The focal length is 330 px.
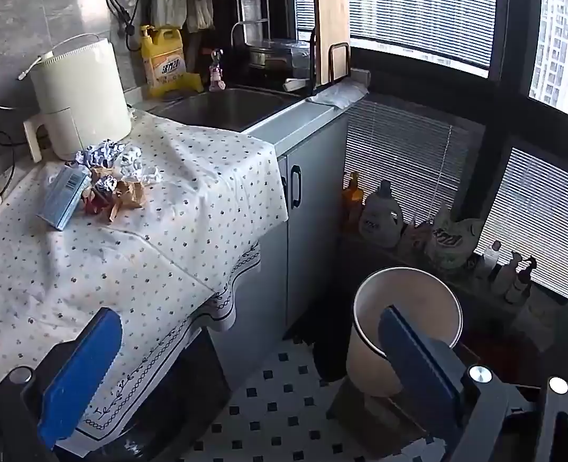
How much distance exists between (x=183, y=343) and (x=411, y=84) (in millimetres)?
960

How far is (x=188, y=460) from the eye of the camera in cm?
92.6

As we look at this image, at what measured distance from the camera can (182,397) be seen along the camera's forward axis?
75.8 centimetres

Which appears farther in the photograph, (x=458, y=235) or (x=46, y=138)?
(x=458, y=235)

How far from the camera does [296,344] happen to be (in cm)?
131.4

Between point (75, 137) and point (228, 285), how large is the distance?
475 mm

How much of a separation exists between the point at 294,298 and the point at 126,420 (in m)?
0.75

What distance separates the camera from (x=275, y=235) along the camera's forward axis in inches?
33.15

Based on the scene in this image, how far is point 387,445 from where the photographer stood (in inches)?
32.20

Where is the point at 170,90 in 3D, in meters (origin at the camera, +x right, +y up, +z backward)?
(-0.363, 0.455, -0.939)

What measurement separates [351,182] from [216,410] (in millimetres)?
946

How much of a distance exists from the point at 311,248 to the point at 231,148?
0.54 metres

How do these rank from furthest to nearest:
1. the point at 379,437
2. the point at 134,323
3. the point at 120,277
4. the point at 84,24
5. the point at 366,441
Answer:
the point at 366,441 → the point at 379,437 → the point at 84,24 → the point at 134,323 → the point at 120,277

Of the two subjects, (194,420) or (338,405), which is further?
(338,405)

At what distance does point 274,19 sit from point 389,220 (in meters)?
0.83

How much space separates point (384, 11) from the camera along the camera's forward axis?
817mm

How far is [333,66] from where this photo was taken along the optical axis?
0.83 metres

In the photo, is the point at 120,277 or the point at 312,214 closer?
the point at 120,277

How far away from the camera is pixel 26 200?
1.718 ft

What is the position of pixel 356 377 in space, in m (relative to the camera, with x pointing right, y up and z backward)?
(0.176, -0.344, -0.700)

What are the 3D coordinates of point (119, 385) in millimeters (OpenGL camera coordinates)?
(-286, -283, -482)

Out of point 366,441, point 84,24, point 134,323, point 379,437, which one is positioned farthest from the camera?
point 366,441

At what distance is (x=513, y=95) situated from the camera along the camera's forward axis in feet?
2.29
